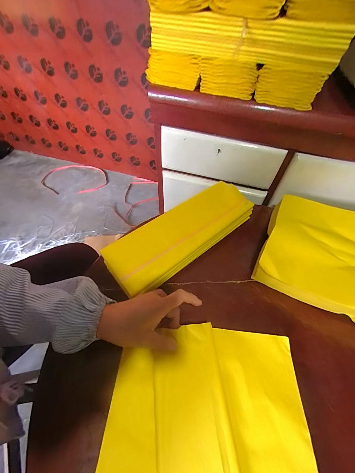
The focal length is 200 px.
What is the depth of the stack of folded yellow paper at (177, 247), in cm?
45.0
